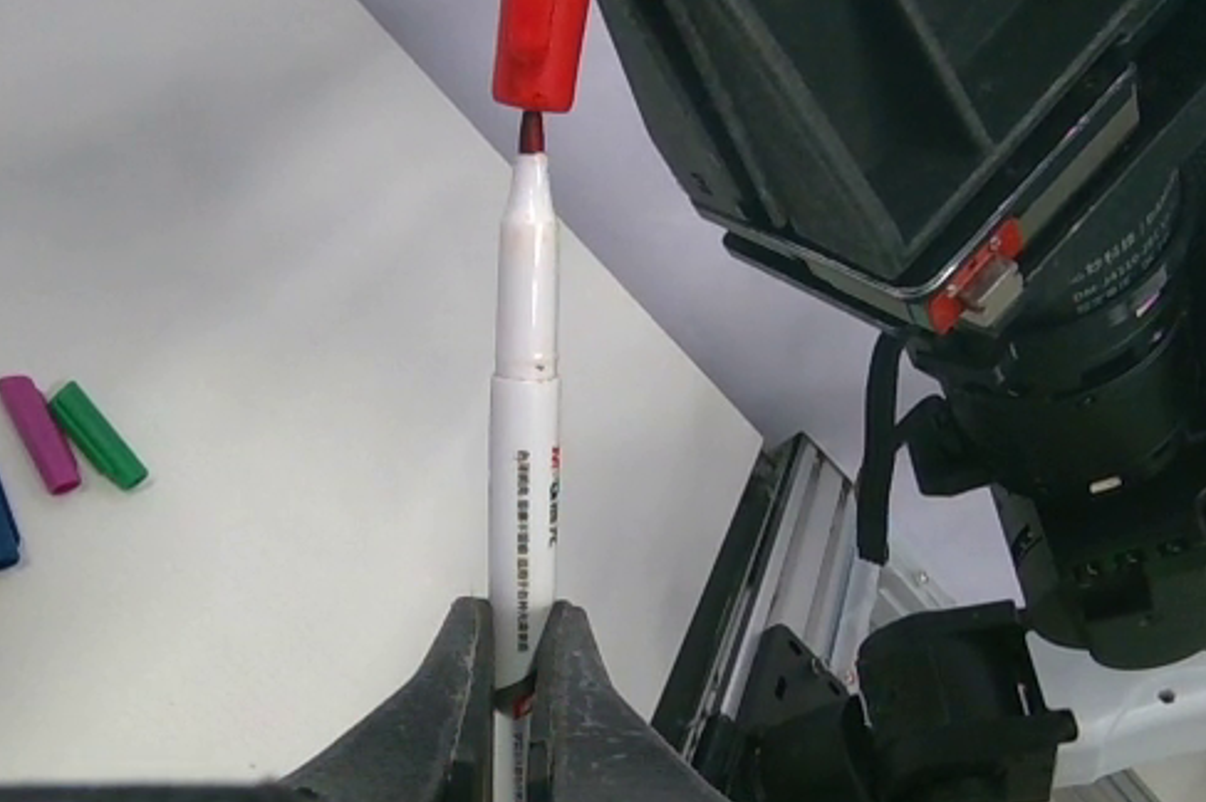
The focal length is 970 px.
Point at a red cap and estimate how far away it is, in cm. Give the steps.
Position in the image: (543, 8)
Edge pixels: (501, 6), (585, 15)
Size in pixels = √((585 - 501)² + (15 - 6)²) = 84 px
Real size ≈ 1.0 cm
Distance = focal length × real size / size in pixels = 970 × 1.0 / 84 = 11.5 cm
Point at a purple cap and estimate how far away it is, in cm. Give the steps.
Position in the image: (35, 434)
Edge pixels: (10, 375), (71, 491)
Size in pixels = √((71 - 10)² + (491 - 375)²) = 131 px
Real size ≈ 4.4 cm
Distance = focal length × real size / size in pixels = 970 × 4.4 / 131 = 32.6 cm
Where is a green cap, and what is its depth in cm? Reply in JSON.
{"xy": [97, 434], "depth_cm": 33.1}
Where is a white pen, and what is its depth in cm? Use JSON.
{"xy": [526, 409], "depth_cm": 12.9}
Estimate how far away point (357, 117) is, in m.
0.53
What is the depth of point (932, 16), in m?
0.14
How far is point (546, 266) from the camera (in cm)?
12.7
